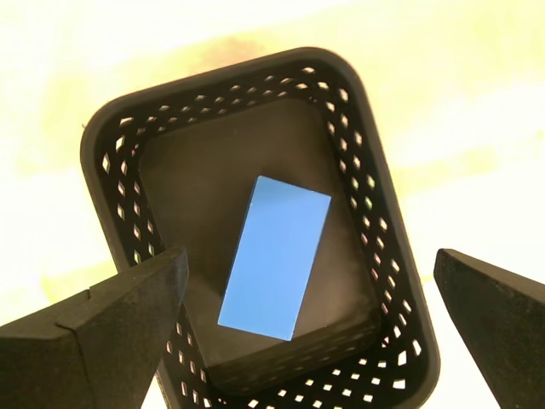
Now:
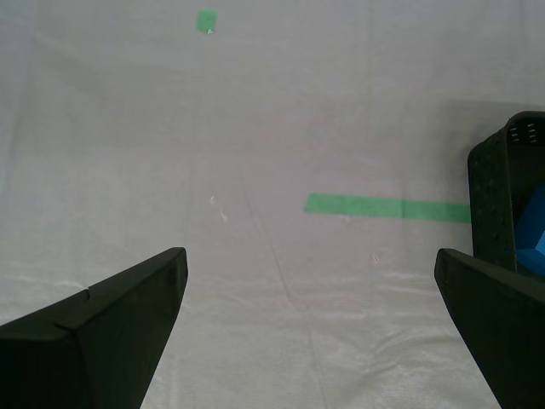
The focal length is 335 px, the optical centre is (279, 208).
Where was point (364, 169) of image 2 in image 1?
out of view
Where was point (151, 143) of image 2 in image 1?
out of view
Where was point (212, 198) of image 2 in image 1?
out of view
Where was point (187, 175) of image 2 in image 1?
out of view
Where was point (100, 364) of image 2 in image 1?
on the gripper
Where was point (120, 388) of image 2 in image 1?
on the gripper
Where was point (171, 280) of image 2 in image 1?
on the gripper
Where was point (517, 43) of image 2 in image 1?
out of view
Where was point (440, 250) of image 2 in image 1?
on the gripper
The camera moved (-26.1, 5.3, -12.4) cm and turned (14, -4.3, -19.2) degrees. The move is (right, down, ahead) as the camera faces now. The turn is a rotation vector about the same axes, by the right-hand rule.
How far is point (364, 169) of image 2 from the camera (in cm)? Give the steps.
In image 1: out of view, so can't triangulate
Estimated depth: about 32.6 cm
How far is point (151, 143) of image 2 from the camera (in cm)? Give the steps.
In image 1: out of view, so can't triangulate
Estimated depth: about 31.9 cm
